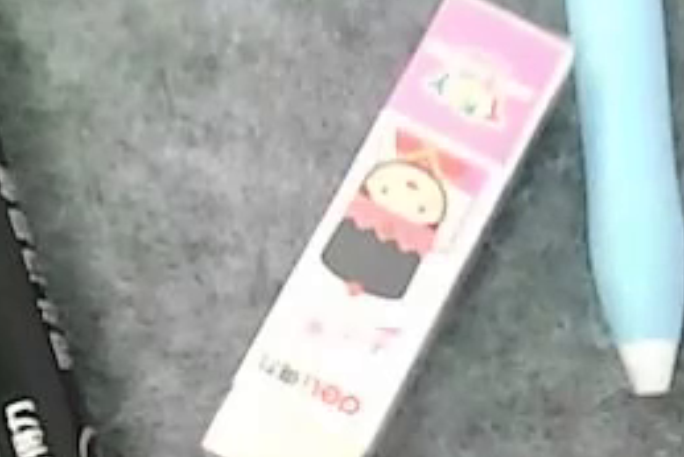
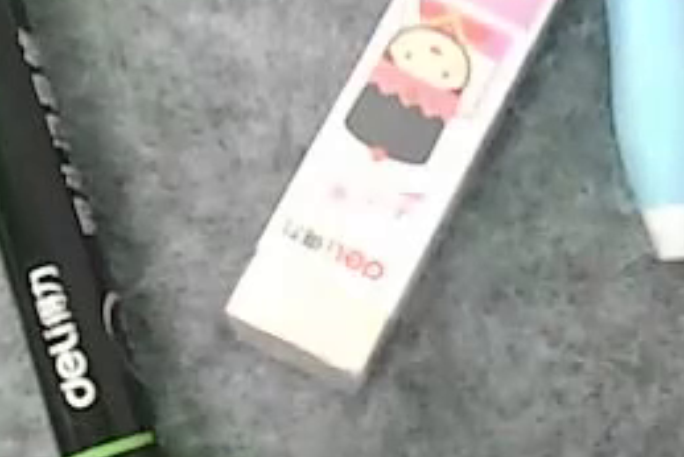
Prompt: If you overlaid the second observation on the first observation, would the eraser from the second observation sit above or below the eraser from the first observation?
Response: above

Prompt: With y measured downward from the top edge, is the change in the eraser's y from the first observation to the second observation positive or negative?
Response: negative

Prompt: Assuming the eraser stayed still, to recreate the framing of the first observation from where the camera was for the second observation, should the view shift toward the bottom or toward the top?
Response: toward the top

